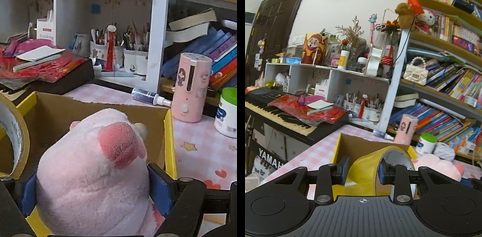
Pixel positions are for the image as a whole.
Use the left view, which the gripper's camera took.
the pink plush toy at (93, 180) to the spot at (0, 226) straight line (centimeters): 4.9
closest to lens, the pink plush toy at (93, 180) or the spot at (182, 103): pink plush toy at (93, 180)
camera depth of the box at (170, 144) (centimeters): 32.5
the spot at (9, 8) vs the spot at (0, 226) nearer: spot at (0, 226)
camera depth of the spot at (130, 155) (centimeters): 11.0
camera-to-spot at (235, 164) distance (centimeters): 49.4
